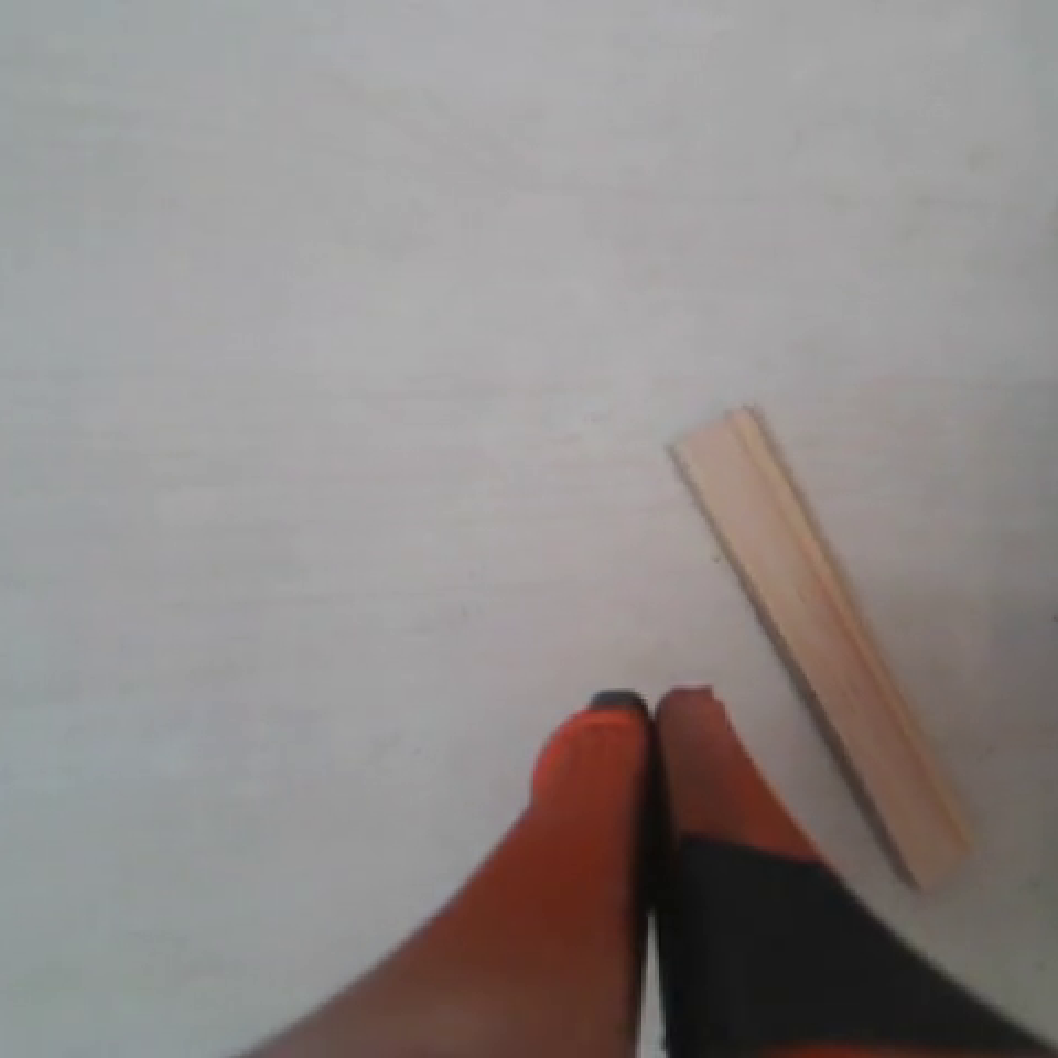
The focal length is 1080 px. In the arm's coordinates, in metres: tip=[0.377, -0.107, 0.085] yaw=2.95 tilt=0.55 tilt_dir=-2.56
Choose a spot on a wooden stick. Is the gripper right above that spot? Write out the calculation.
Wooden stick: at (728, 461)
Where the gripper would land: (456, 655)
Gap right in the picture ~ 0.056 m
Gap up in the picture ~ 0.037 m
Picture right, in the arm's axes = (cos(yaw), sin(yaw)) = (cos(2.95), sin(2.95)) = (-0.982, 0.190)
Picture up, in the arm's axes = (-sin(yaw), cos(yaw)) = (-0.190, -0.982)
Move = gap right * picture right + gap up * picture up = 0.056 * (-0.982, 0.190) + 0.037 * (-0.190, -0.982) = (-0.062, -0.026) m
Goal = tip + move = (0.377, -0.107) + (-0.062, -0.026) = (0.315, -0.133) m
Distance to move = sqrt((-0.062)**2 + (-0.026)**2) = 0.067 m
Lined up (within 0.02 m)? 0.067 >= 0.02, so no
